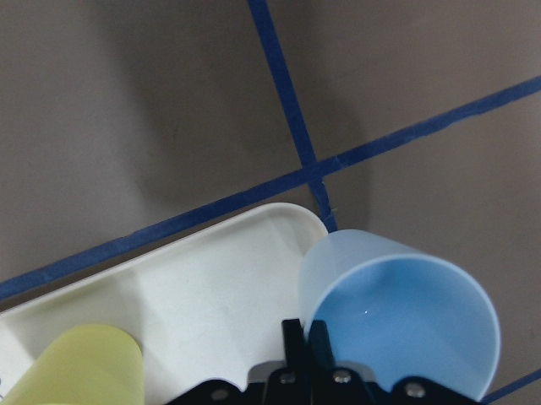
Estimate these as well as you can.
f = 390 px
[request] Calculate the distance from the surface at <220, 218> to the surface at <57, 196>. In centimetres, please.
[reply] About 9.2 centimetres
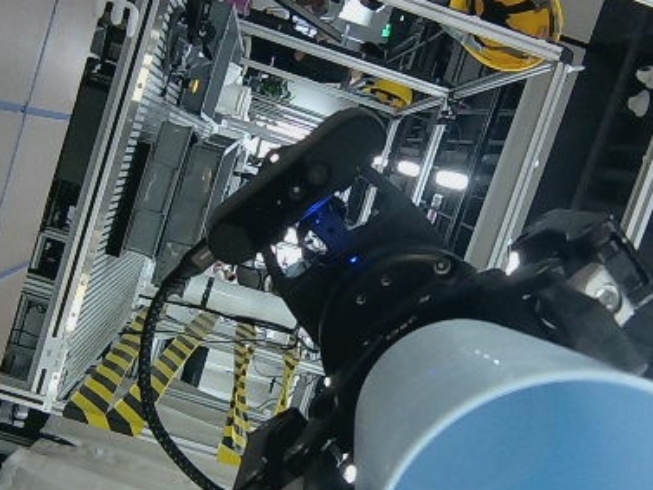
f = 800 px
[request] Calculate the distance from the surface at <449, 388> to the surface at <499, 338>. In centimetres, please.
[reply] About 3.3 centimetres
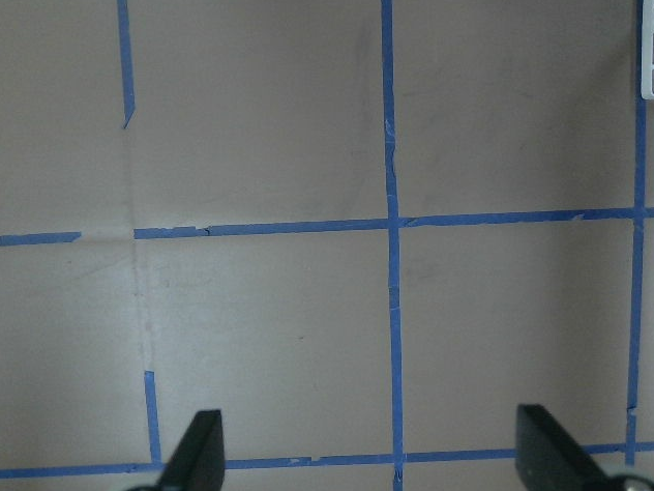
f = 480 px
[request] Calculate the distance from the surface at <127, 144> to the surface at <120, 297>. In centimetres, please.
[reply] About 14.8 centimetres
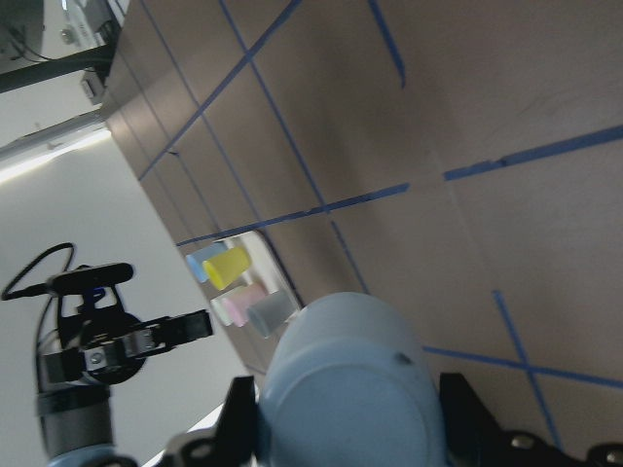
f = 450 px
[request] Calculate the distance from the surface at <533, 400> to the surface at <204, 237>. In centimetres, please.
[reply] About 88.5 centimetres
